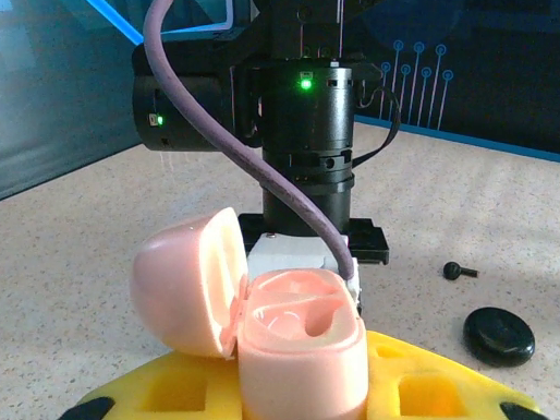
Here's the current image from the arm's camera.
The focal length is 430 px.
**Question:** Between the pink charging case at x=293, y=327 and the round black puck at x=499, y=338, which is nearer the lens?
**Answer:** The pink charging case is closer.

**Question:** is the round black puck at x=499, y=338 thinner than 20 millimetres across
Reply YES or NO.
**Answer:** NO

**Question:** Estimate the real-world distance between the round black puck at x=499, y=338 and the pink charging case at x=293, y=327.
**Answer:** About 284 millimetres, straight-line.

